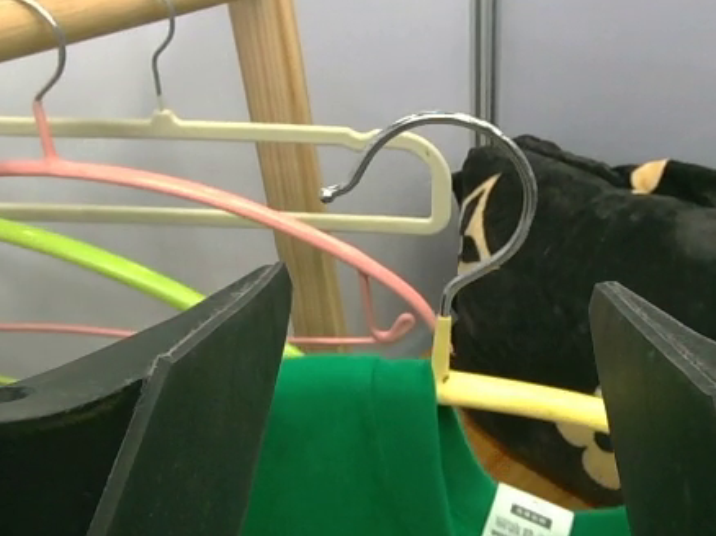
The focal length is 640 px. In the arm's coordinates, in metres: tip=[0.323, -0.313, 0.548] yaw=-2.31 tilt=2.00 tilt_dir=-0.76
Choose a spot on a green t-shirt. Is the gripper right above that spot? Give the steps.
Green t-shirt: pixel (371, 497)
Spot straight below the gripper: (448, 530)
Offset right in the image ≈ -0.022 m
Offset up in the image ≈ 0.008 m
Image right, in the arm's axes = (cos(yaw), sin(yaw)) = (cos(-2.31), sin(-2.31)) = (-0.674, -0.739)
Image up, in the arm's axes = (-sin(yaw), cos(yaw)) = (0.739, -0.674)
Move = offset right · image right + offset up · image up = -0.022 · (-0.674, -0.739) + 0.008 · (0.739, -0.674) = (0.021, 0.011) m
New position = tip + move = (0.323, -0.313) + (0.021, 0.011) = (0.344, -0.302) m
Distance to move = √(0.021² + 0.011²) = 0.024 m
Lined up (within 0.02 m)? 0.024 ≥ 0.02, so no
